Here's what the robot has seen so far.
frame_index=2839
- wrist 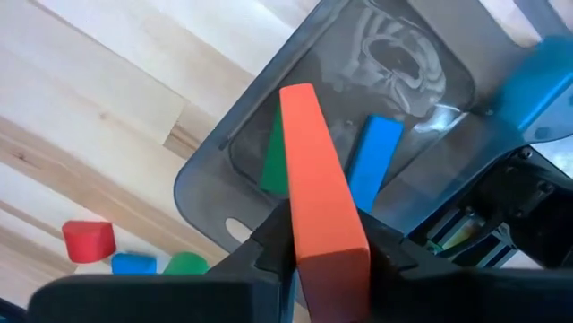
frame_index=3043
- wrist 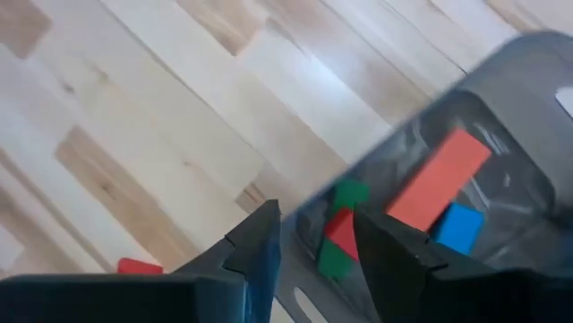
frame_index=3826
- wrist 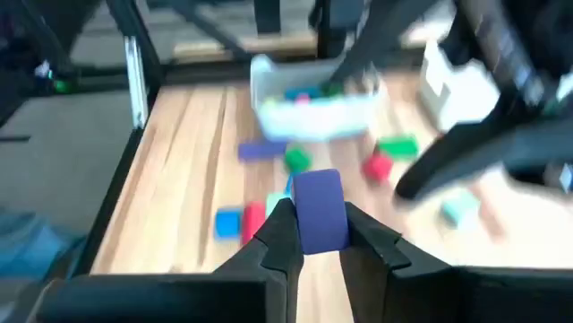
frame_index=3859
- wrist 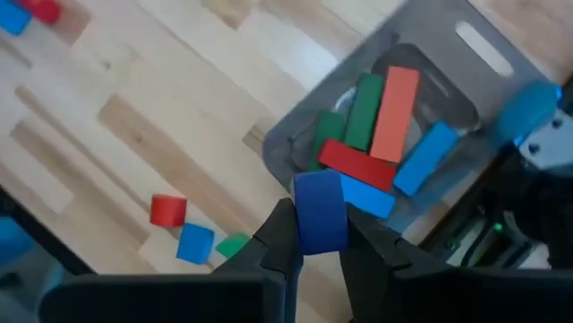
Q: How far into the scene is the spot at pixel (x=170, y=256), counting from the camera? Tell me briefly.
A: 327 millimetres.
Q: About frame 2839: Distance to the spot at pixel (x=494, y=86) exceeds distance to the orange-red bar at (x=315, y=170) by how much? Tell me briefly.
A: Looks like 121 millimetres.
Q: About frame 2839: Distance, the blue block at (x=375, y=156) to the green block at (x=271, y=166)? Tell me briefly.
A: Looks like 78 millimetres.
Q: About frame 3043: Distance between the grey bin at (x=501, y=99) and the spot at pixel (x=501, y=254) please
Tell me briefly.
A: Looks like 117 millimetres.
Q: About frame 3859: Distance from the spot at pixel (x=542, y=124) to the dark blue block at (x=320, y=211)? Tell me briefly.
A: Straight line: 282 millimetres.
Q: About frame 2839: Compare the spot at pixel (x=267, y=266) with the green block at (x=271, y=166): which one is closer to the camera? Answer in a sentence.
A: The spot at pixel (x=267, y=266) is in front.
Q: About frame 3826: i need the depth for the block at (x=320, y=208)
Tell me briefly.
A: Maybe 89 millimetres.
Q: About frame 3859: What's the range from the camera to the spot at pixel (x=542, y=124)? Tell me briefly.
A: Close to 260 millimetres.
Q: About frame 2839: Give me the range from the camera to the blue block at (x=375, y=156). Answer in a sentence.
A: It's roughly 215 millimetres from the lens.
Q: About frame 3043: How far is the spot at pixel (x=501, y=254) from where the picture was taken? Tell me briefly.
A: Somewhere near 220 millimetres.
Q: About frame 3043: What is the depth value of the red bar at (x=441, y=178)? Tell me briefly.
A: 204 millimetres or so.
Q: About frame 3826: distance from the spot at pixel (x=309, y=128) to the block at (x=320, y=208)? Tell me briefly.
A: Estimated: 374 millimetres.
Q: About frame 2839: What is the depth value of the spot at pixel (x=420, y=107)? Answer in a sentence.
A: I'd say 221 millimetres.
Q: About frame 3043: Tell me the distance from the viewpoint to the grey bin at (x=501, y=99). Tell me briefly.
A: Around 214 millimetres.
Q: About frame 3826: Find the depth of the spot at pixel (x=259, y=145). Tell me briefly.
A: Estimated at 465 millimetres.
